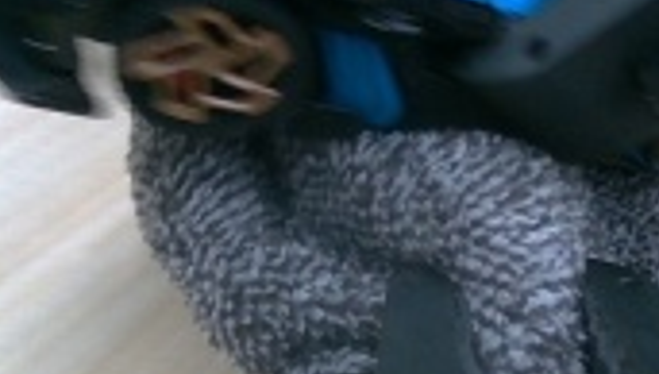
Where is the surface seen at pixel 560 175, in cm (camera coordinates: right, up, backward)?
(2.7, 0.1, -9.5)

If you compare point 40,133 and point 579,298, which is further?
point 40,133

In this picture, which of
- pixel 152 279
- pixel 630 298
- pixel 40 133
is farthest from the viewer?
pixel 40 133

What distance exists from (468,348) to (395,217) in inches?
0.75

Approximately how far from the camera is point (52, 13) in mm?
95

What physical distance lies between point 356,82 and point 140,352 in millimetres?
85

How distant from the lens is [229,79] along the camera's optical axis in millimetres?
96

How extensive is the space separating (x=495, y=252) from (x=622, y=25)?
2.8 centimetres

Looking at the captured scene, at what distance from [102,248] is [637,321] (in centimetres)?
12.3

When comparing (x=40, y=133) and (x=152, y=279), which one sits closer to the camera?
(x=152, y=279)

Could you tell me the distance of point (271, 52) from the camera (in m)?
0.10

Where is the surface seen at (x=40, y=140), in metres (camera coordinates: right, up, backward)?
(-0.062, 0.009, -0.194)

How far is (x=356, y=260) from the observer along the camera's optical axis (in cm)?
9.8

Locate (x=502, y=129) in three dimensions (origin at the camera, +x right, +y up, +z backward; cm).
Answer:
(2.0, 0.6, -9.4)

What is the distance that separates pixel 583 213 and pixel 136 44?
53 millimetres

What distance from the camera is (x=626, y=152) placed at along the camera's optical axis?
10.3 cm

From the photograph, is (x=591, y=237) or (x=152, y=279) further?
(x=152, y=279)

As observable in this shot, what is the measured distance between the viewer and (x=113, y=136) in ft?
0.64

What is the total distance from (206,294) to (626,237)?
52 millimetres

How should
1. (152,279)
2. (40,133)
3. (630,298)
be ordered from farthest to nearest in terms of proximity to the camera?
(40,133) > (152,279) > (630,298)

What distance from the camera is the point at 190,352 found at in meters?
0.16

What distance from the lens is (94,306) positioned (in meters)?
0.17

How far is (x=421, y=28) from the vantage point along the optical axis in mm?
97
